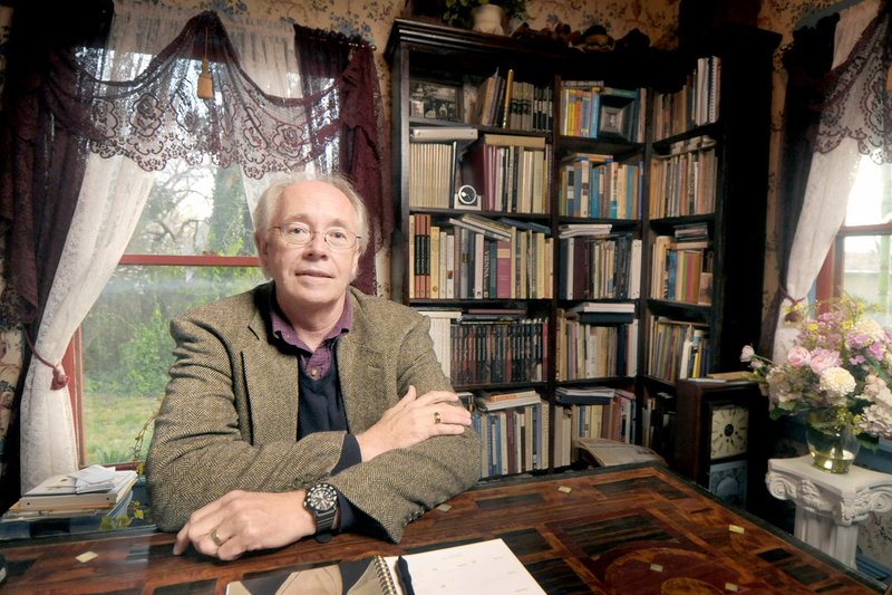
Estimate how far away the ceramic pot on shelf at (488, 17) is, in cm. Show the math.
Edges: (472, 16), (503, 16)
Real size ≈ 14.6 cm
Size in the image = 503 - 472 = 31 px
Focal length ≈ 500 px
Depth = focal length * real size / size in the image = 500 * 14.6 / 31 = 235.5 cm
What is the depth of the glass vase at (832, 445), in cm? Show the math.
Edges: (833, 410), (833, 473)
Real size ≈ 20.1 cm
Size in the image = 473 - 410 = 63 px
Depth = focal length * real size / size in the image = 500 * 20.1 / 63 = 159.5 cm
